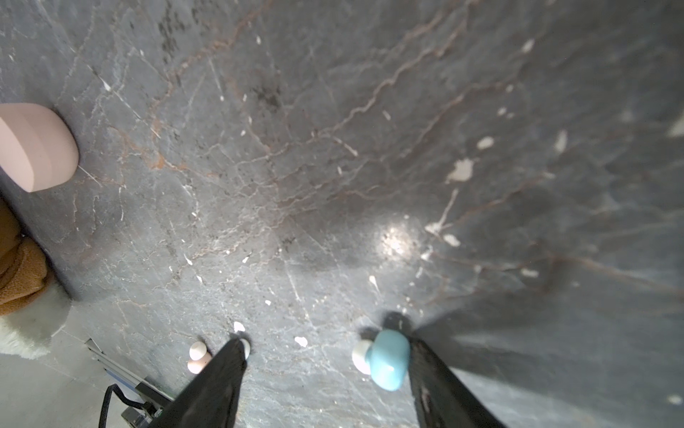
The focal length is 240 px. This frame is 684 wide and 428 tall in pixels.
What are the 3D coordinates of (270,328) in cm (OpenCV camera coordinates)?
(-3.3, 6.2, 14.0)

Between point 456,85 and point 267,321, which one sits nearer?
point 456,85

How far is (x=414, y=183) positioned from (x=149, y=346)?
1.147 feet

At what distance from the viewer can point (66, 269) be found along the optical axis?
0.995 feet

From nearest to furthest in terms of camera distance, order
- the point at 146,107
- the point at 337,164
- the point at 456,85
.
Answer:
the point at 456,85, the point at 337,164, the point at 146,107

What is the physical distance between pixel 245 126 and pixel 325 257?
0.183 feet

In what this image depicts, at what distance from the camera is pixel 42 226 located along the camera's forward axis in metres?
0.269

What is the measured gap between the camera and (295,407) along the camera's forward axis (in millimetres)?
171

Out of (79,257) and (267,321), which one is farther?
(79,257)

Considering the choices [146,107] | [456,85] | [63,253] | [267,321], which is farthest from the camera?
[63,253]

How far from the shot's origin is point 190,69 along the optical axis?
89 mm

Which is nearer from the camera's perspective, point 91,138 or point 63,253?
point 91,138

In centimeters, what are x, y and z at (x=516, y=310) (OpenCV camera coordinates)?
(5.7, 2.7, 7.3)

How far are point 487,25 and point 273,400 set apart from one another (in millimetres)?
227

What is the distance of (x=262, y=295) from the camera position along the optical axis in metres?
0.130

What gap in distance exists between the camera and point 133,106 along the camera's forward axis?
11.2 centimetres

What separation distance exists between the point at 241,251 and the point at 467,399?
0.340 ft

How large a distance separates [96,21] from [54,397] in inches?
27.81

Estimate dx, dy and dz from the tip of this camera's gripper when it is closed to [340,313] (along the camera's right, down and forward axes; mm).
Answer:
(7, -9, 14)

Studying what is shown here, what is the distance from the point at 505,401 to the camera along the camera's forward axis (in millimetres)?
88

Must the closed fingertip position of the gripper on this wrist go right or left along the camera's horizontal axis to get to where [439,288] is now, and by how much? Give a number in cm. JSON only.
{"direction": "right", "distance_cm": 3.9}

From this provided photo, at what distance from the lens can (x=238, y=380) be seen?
8.7 cm

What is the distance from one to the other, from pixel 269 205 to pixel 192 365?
172 mm

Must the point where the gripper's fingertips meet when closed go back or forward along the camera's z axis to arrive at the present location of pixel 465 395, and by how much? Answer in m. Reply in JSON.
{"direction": "back", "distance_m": 0.029}

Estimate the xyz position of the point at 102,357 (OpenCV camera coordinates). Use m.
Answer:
(-0.452, 0.268, 0.481)

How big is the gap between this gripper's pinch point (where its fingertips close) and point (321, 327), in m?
0.025

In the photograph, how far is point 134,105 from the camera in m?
0.111
